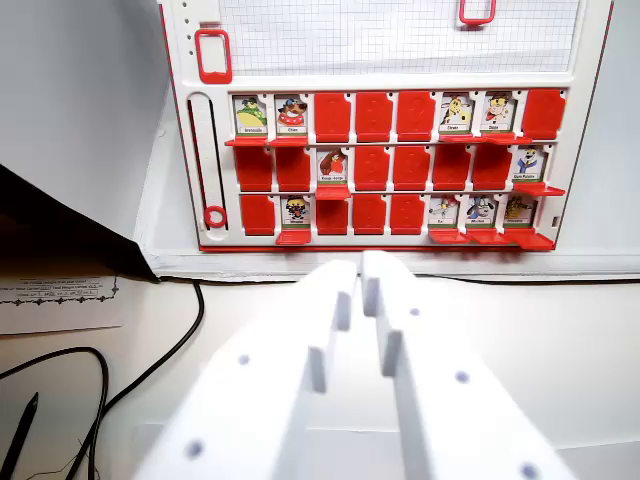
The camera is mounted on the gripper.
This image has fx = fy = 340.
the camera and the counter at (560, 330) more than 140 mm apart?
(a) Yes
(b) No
a
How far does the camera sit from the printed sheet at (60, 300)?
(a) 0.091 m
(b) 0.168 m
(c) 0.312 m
c
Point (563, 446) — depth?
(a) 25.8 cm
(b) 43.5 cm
a
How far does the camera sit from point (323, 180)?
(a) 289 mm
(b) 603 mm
a
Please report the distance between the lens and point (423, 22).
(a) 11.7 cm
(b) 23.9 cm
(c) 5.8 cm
b
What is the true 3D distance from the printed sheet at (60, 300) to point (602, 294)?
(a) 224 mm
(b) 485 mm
b
